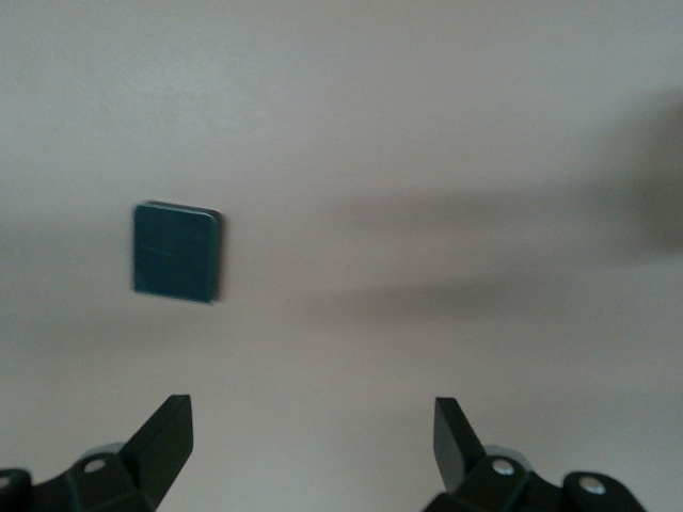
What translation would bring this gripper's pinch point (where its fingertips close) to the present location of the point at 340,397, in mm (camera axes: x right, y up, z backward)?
(8, -78, -242)

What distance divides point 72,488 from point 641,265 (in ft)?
1.393

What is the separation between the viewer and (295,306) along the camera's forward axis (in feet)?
1.256

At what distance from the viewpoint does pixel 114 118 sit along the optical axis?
34.3 centimetres

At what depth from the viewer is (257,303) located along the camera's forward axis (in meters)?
0.383

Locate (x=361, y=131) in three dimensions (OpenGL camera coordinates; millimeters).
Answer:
(14, 104, -340)

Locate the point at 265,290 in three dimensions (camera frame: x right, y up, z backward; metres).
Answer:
(-0.073, -0.030, -0.380)

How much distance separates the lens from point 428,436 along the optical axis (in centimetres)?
41.5

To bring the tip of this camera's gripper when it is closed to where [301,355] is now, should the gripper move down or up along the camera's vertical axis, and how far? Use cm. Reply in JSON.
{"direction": "down", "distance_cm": 3.4}

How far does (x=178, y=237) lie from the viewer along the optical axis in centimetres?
35.3

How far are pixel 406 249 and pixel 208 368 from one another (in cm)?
22.3

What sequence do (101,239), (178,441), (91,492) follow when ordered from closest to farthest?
(91,492) → (178,441) → (101,239)

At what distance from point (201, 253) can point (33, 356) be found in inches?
8.51

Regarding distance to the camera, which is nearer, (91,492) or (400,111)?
(91,492)

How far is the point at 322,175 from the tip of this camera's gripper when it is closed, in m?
0.227

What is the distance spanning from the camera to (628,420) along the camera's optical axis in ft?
1.321

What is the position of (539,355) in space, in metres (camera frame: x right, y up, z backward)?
(0.184, -0.093, -0.388)

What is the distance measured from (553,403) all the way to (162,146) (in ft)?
1.419

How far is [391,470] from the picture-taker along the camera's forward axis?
1.401 ft

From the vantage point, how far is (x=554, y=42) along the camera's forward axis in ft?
1.043

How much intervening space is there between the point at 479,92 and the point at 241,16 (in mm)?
197

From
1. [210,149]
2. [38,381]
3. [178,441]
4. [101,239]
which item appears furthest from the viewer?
[38,381]

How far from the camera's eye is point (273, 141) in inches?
13.55

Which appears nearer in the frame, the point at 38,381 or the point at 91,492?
the point at 91,492

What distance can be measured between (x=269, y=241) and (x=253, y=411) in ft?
0.579

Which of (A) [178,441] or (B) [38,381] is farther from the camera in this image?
(B) [38,381]

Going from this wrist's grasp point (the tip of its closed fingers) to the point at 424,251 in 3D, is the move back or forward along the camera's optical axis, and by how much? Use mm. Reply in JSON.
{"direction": "forward", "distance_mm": 201}
